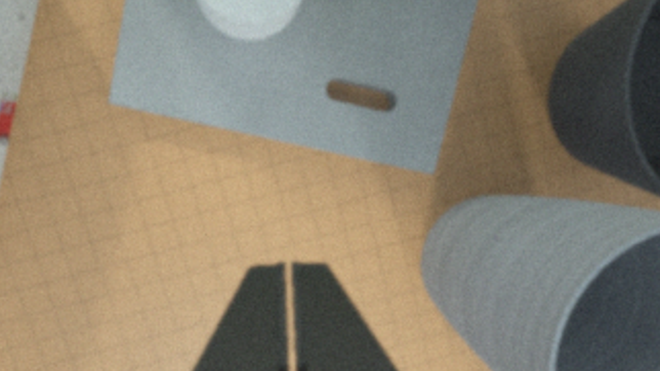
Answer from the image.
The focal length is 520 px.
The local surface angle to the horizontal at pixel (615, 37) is 78°.
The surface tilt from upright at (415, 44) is 90°.
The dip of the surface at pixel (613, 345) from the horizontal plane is 87°.
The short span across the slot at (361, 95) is 10 mm.
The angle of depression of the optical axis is 79°.
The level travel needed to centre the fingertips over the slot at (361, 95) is 65 mm.
